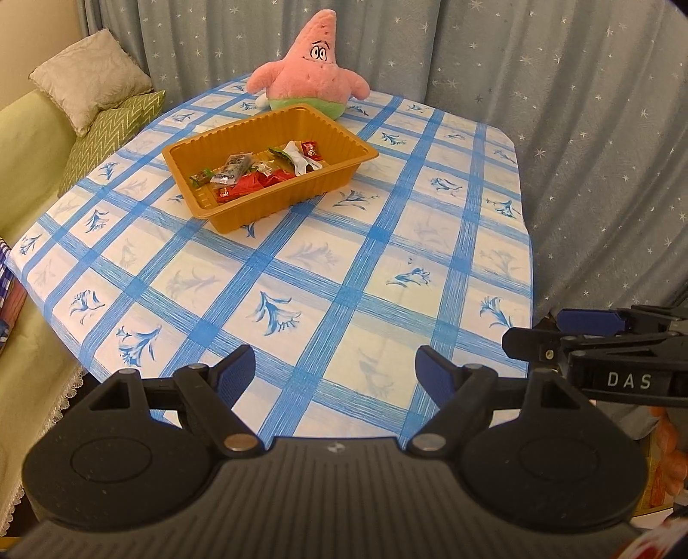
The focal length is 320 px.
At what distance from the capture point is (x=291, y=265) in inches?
15.05

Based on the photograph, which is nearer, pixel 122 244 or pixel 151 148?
pixel 122 244

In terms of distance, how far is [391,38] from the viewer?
657 millimetres

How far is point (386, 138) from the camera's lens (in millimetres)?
602

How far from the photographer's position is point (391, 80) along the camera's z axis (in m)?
0.75

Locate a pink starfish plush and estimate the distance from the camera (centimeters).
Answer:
(310, 69), 51.3 centimeters

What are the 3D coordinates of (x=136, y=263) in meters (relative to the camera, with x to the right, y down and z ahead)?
(-0.264, -0.012, 0.365)

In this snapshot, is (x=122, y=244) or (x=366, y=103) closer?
(x=122, y=244)

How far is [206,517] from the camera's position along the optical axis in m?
0.04

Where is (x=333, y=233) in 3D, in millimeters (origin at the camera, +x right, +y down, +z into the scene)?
(-3, -51, 422)

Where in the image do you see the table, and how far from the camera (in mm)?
(387,275), 383 mm

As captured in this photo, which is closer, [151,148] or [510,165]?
[151,148]

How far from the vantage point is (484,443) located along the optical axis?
0.06 metres

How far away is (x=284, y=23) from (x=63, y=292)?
90.1cm

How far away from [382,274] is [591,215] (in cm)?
87.6

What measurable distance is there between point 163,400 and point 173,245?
13.94 inches

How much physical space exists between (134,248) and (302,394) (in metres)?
0.30

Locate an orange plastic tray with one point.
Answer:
(340, 172)

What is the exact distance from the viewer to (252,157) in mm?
492

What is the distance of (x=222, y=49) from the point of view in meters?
0.87
